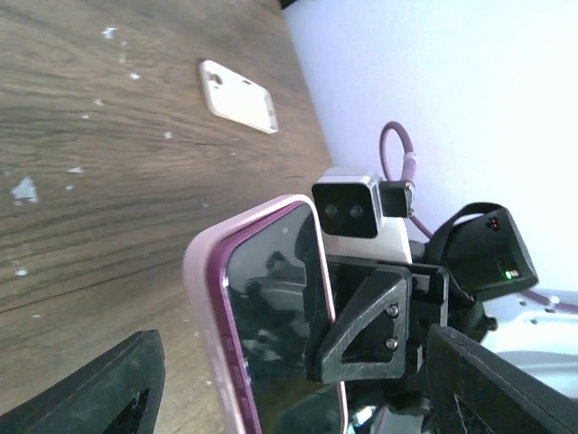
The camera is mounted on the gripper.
I'd like the distance from the camera to point 527,55.
Answer: 639mm
I'd like the distance from the camera to point 235,42.
Answer: 564mm
I'd like the distance from the camera to point 29,153.
Answer: 255mm
